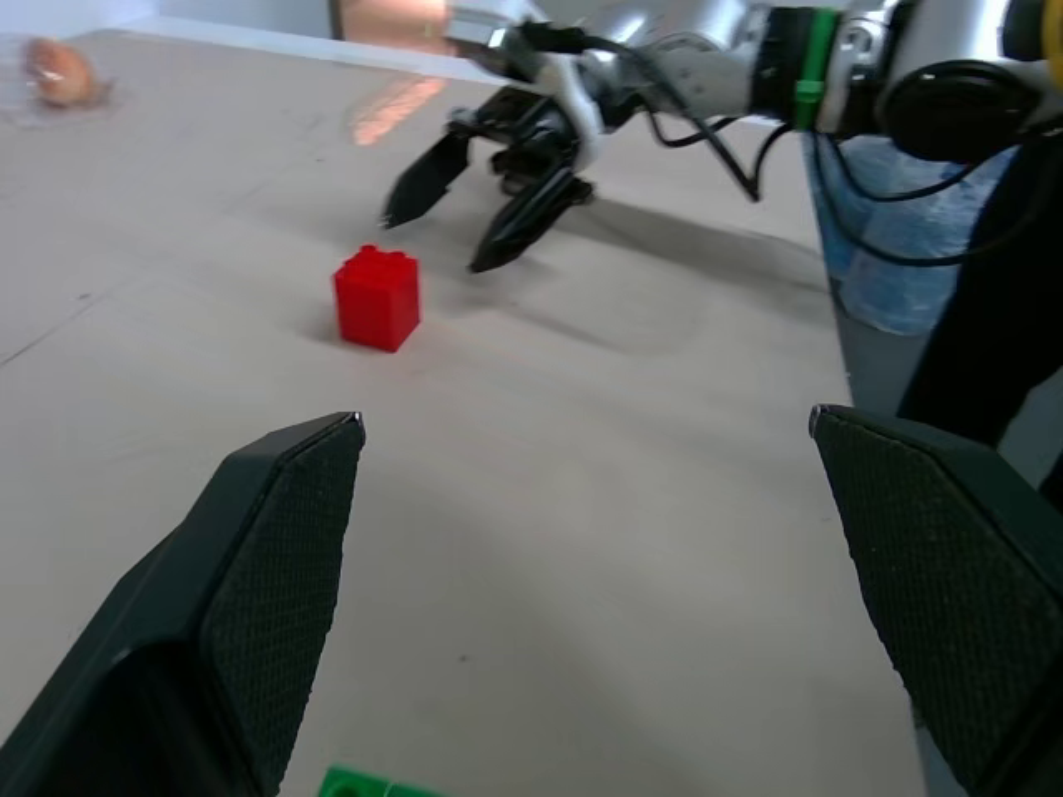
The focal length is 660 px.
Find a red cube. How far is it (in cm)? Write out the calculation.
Location: (377, 296)
Endpoints: (374, 246), (379, 348)
Span in pixels = √((379 − 374)² + (348 − 246)²) = 102 px
True span ≈ 5.1 cm
Distance from the camera = focal length × true span / span in pixels = 660 × 5.1 / 102 = 33.0 cm
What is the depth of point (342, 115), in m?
0.58
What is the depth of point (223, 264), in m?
0.38
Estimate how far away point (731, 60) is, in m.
0.34
